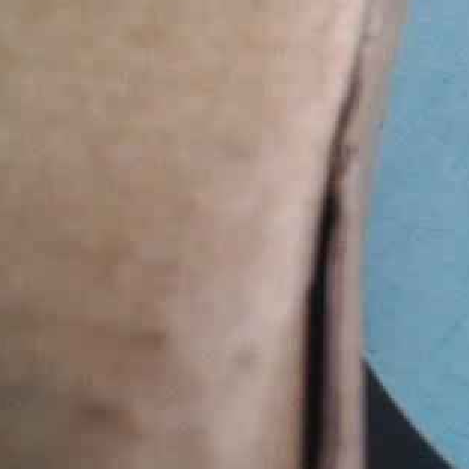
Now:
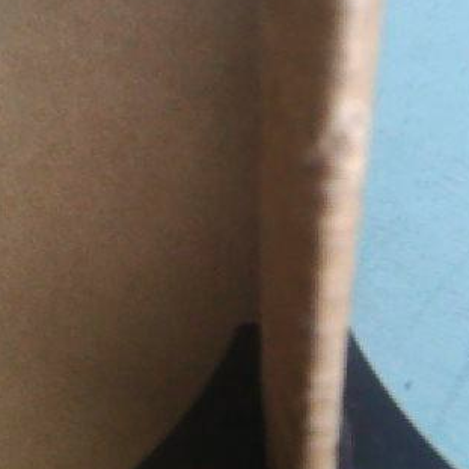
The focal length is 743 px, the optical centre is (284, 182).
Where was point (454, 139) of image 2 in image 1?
out of view
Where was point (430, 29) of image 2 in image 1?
out of view
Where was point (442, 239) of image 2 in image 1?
out of view
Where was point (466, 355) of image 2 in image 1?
out of view
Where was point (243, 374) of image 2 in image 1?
on the gripper
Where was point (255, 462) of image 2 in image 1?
on the gripper
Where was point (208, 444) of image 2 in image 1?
on the gripper
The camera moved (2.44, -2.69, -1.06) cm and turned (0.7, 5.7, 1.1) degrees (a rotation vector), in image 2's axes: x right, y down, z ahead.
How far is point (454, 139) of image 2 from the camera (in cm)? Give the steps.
Same point in image 1: out of view, so can't triangulate
Depth by eye ≈ 35.4 cm
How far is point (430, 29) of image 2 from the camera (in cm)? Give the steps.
Same point in image 1: out of view, so can't triangulate
Depth by eye ≈ 35.8 cm
